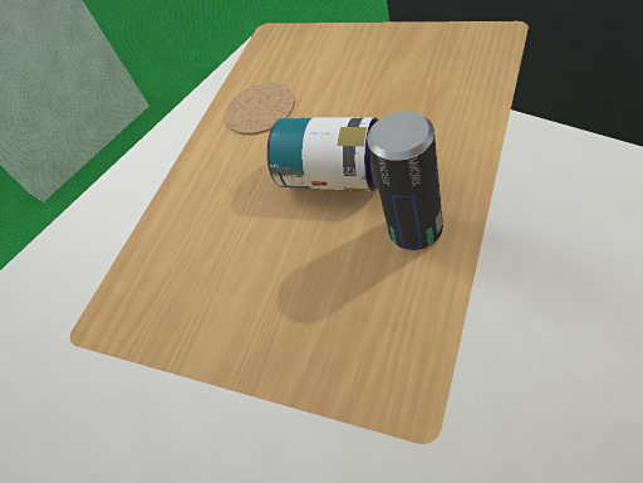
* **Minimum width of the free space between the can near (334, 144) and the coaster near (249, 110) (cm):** 6.4
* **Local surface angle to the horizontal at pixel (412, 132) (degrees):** 0
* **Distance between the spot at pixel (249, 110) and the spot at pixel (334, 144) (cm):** 21.1
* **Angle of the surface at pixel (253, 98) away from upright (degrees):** 90
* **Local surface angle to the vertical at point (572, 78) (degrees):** 0
